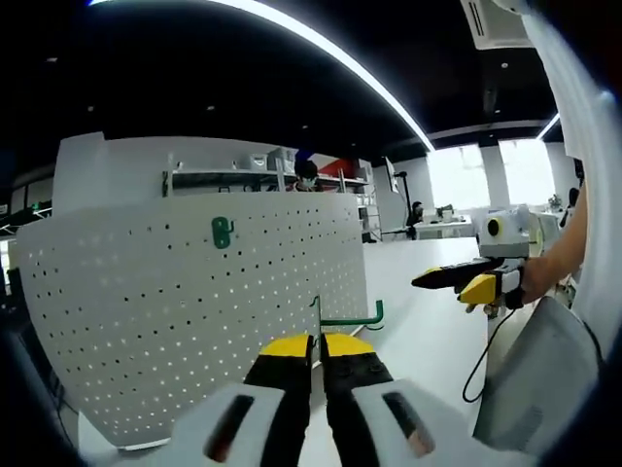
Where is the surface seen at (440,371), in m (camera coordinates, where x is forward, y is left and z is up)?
(0.282, -0.249, -0.260)

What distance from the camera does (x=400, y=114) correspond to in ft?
8.548

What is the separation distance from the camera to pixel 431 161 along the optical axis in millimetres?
4631

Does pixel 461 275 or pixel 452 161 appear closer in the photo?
pixel 461 275

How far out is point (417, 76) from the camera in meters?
2.041

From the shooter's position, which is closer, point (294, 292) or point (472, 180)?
point (294, 292)

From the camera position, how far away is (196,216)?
243 millimetres

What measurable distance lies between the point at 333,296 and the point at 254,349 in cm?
21.7

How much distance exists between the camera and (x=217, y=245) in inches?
10.40

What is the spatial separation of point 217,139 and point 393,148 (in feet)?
13.505

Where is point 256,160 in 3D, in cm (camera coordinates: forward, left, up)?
(253.2, 76.8, 103.5)

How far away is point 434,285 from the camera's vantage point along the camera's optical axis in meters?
0.235

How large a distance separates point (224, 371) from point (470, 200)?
5.788 meters

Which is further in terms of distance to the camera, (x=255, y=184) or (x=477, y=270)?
(x=255, y=184)

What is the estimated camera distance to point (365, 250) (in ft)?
5.850

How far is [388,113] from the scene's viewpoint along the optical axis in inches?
122.20

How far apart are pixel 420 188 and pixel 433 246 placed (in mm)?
4132
